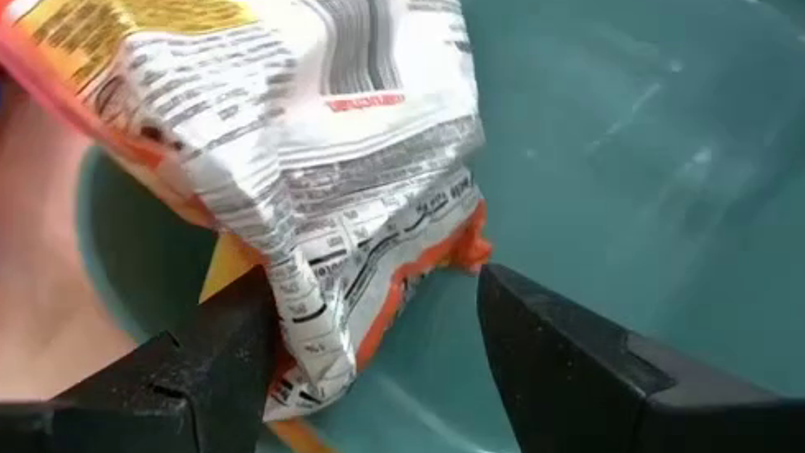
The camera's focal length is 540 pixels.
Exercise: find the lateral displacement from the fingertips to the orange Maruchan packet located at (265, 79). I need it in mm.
23mm to the left, roughly.

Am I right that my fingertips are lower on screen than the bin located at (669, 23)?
Yes.

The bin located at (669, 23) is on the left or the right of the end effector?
Right, as far as I can tell.

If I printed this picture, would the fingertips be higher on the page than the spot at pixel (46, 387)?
Yes.

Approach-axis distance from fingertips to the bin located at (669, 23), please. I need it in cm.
Something like 9.3cm.

